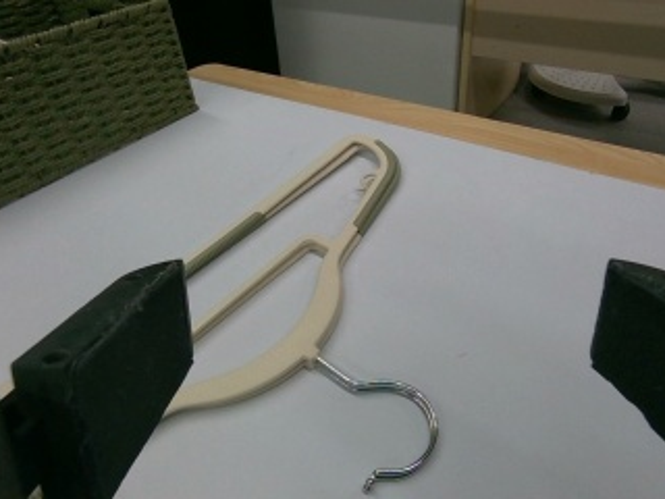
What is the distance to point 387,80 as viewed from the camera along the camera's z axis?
1.618 m

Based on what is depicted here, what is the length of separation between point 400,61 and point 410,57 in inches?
1.72

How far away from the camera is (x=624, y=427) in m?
0.204

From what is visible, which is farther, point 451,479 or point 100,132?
point 100,132

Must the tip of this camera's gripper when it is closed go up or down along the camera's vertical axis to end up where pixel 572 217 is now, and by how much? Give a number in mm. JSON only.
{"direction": "up", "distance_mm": 30}

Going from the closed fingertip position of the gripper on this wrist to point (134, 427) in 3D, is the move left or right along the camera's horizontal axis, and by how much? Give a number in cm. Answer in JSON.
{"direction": "left", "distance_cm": 4.5}

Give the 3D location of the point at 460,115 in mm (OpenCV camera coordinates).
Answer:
(144, -150, 500)

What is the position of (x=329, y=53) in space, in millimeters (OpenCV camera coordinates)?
(-10, -737, 1690)

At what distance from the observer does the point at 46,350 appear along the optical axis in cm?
6.3

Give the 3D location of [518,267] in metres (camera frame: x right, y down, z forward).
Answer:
(0.122, 0.011, 0.290)

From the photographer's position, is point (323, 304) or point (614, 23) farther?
point (614, 23)

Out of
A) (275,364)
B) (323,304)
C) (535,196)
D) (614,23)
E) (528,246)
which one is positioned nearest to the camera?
(275,364)

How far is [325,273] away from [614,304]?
0.716 ft

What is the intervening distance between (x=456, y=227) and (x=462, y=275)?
0.162 feet

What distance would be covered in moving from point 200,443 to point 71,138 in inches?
13.56

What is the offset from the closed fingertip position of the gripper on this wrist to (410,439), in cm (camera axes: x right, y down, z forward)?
(2.4, 8.4, 10.1)

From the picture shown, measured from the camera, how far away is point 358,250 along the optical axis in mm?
318

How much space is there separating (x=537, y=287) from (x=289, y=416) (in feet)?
0.547

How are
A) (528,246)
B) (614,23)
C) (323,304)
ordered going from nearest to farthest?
(323,304)
(528,246)
(614,23)

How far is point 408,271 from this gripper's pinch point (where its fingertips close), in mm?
189

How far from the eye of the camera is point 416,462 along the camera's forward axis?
203 millimetres

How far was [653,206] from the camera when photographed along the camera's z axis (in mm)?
318

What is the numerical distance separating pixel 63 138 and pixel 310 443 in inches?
14.87

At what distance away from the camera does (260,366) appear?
0.247 meters

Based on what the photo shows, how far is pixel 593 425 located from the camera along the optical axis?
0.678 feet

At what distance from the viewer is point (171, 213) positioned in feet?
1.243

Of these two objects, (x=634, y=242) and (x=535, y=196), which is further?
(x=535, y=196)
